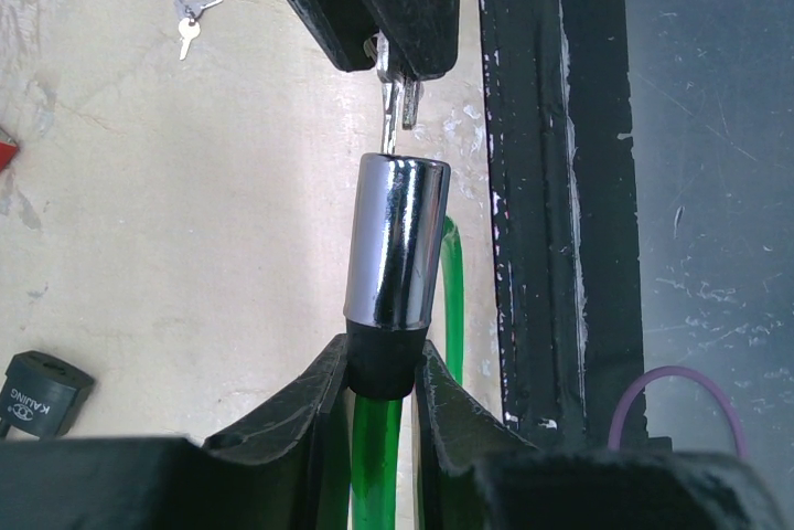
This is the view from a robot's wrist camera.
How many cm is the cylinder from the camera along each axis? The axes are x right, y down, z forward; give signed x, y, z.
-0.2, -1.9, 10.4
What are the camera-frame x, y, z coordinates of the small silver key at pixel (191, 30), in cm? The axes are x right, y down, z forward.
-17.7, -19.2, 37.8
